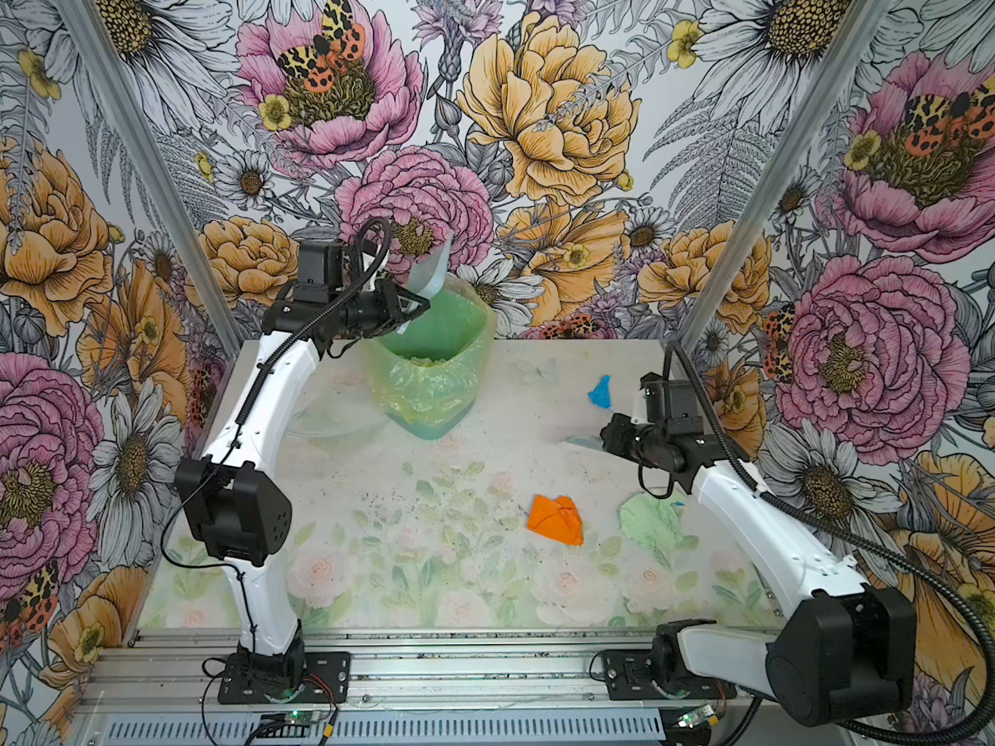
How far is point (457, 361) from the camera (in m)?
0.845
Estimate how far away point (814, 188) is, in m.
0.857
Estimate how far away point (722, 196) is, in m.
0.977
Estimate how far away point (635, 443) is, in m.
0.726
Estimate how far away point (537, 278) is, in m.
1.122
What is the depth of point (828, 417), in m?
0.829
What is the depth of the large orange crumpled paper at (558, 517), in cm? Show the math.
Edges: (553, 539), (564, 495)
Physical size ~ 8.8 cm
Size in the image = sqrt((564 - 553)**2 + (539 - 495)**2) = 45 px
Focal length ~ 470 px
Depth = focal length * physical size / size in the image = 470 * 8.8 / 45 = 91.9 cm
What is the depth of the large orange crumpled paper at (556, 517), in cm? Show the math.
Edges: (530, 510), (583, 524)
Physical size ~ 10.4 cm
Size in the image = sqrt((583 - 530)**2 + (524 - 510)**2) = 55 px
Depth = focal length * physical size / size in the image = 470 * 10.4 / 55 = 88.9 cm
